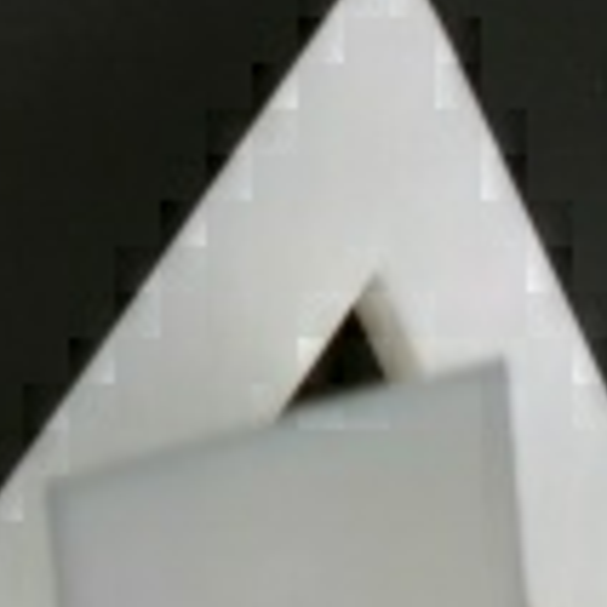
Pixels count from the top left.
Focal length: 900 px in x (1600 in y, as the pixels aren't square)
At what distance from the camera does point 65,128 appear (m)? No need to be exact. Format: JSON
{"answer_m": 0.15}
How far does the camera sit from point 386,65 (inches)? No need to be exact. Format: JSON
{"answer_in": 5}
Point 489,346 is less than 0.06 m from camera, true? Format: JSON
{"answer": false}
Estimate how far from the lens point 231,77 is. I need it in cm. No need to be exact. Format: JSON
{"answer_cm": 16}
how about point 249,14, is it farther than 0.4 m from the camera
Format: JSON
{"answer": false}
